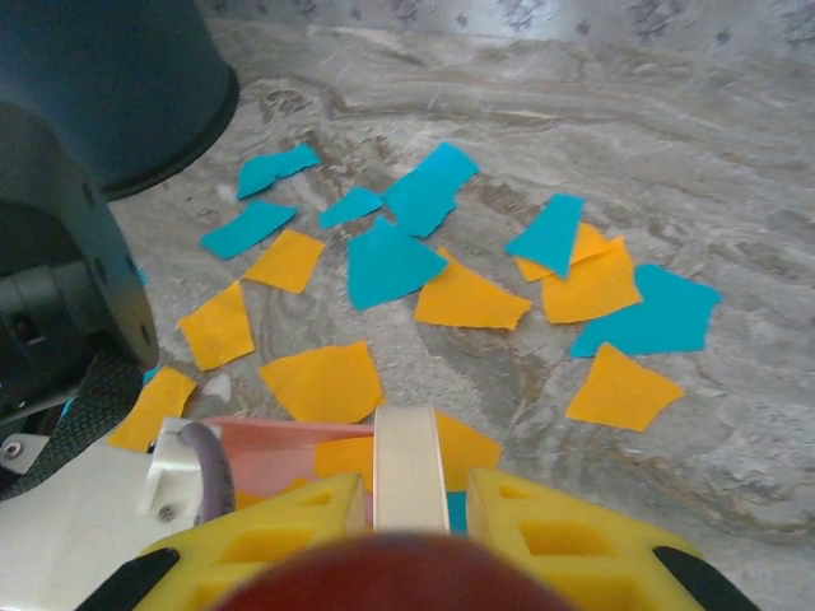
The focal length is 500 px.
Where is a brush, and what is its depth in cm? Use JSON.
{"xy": [410, 461], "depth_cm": 10.0}
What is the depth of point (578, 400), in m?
0.288
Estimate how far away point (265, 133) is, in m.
0.458
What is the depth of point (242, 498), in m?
0.281
